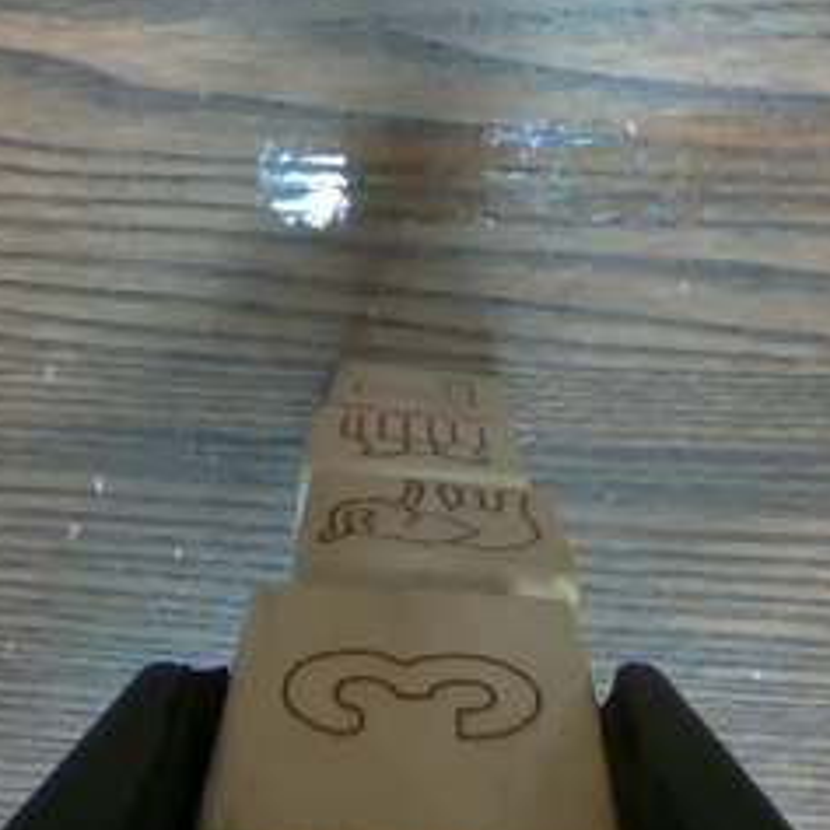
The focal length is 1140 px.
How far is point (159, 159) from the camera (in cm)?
20.2
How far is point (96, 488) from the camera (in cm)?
21.3
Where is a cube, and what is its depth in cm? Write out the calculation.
Position in the image: (411, 814)
Edge pixels: (211, 772), (604, 772)
Size in the image = 604 - 211 = 393 px
Physical size ≈ 2.8 cm
Distance from the camera = focal length * physical size / size in the image = 1140 * 2.8 / 393 = 8.1 cm
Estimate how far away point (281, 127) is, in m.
0.200
